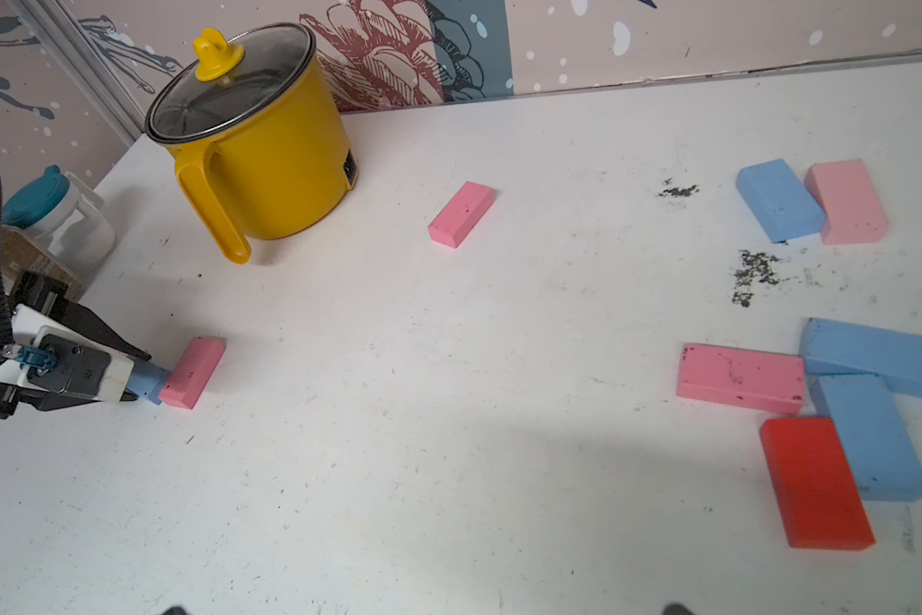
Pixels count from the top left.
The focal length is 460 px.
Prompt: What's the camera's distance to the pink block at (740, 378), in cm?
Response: approx. 26.5 cm

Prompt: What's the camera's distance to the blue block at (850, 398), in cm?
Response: approx. 24.4 cm

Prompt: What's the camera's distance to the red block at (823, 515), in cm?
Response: approx. 22.3 cm

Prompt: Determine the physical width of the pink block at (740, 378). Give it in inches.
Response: approx. 1.3 in

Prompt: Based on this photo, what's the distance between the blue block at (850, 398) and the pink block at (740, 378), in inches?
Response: approx. 2.0 in

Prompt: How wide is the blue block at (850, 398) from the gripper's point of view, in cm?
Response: approx. 3.1 cm

